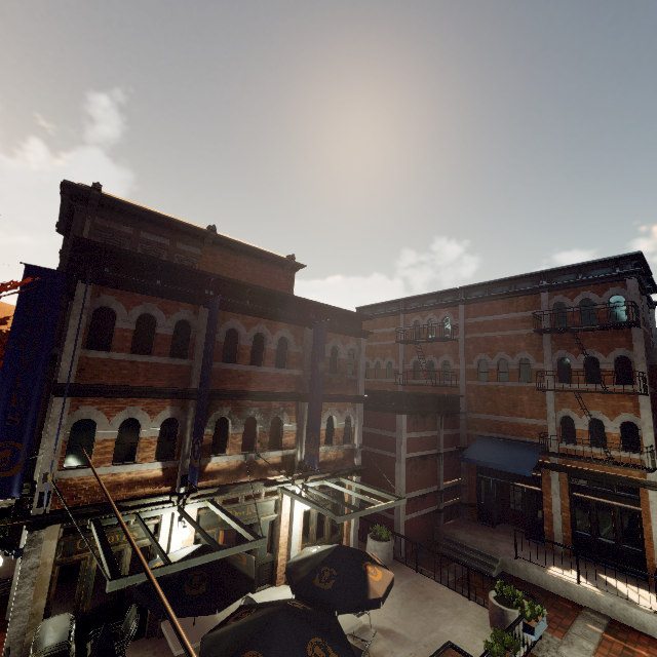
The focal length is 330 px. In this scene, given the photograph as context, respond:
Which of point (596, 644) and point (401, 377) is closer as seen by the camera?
point (596, 644)

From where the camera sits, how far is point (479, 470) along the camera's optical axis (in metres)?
16.5

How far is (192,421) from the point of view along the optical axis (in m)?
9.45

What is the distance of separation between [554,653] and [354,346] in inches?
424

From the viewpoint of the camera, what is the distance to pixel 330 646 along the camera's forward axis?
5.69 m

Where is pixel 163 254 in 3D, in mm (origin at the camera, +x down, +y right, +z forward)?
(-3616, -8005, 15961)

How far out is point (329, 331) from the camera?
13398mm

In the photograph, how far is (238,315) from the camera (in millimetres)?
10859

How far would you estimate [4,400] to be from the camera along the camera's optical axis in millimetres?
7094

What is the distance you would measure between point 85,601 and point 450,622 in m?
9.76

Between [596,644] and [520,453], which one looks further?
[520,453]

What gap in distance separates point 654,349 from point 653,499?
6065mm

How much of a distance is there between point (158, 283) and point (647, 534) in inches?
724

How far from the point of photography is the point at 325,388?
13008 mm

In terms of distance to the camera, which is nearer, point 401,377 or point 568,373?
point 568,373

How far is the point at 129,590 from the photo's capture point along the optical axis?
402 inches

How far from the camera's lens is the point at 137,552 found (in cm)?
205

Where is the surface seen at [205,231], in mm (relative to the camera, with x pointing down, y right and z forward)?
(-4946, -6255, 16750)

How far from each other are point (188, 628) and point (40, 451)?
6389 millimetres

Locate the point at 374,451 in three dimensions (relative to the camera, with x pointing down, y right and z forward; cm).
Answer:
(567, 211, 1517)

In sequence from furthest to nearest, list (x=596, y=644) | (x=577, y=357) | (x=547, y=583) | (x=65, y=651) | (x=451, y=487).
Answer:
1. (x=451, y=487)
2. (x=577, y=357)
3. (x=547, y=583)
4. (x=596, y=644)
5. (x=65, y=651)

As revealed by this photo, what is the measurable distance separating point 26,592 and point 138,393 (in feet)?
14.6

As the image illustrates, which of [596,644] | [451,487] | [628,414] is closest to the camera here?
[596,644]
